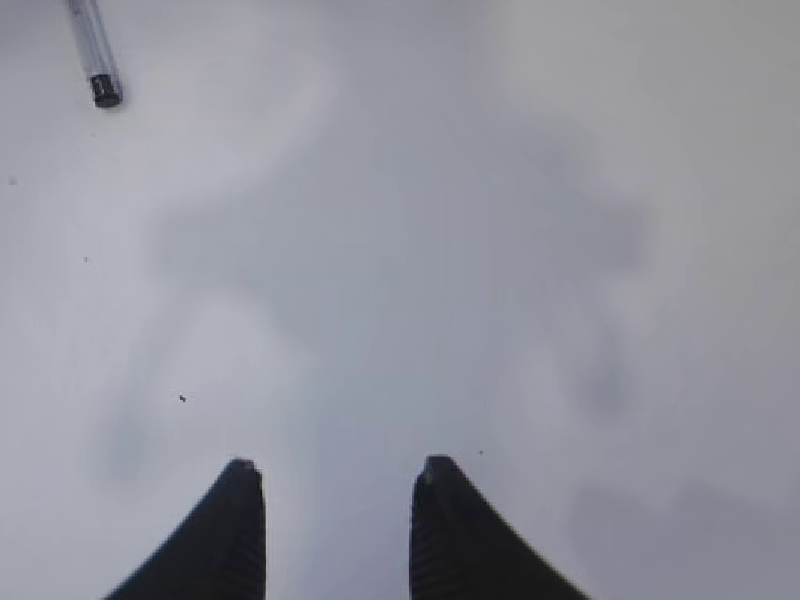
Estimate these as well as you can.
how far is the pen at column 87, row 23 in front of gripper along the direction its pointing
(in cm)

17.4 centimeters.

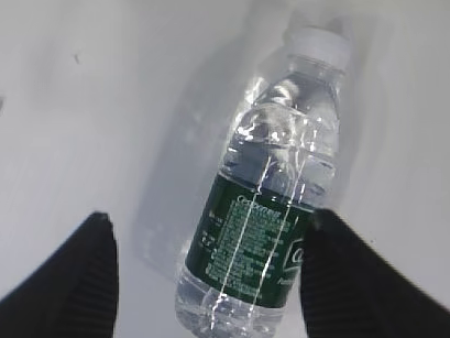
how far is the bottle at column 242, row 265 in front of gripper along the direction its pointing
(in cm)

11.8 centimeters.

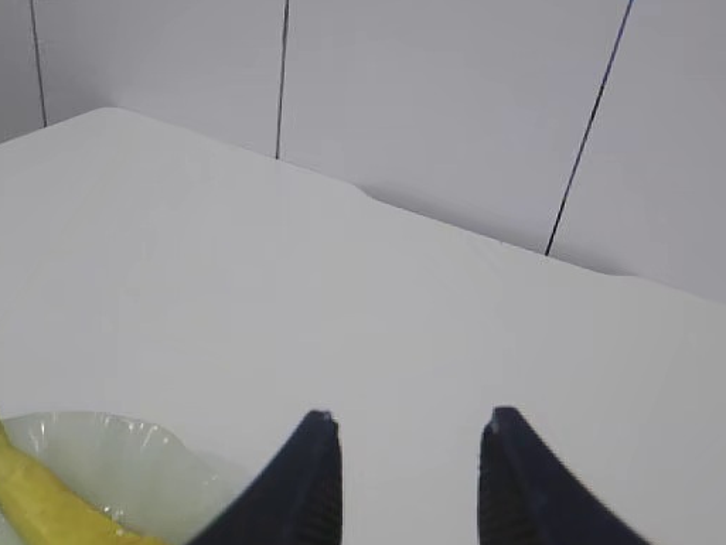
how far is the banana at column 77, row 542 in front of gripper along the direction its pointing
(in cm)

22.3 centimeters.

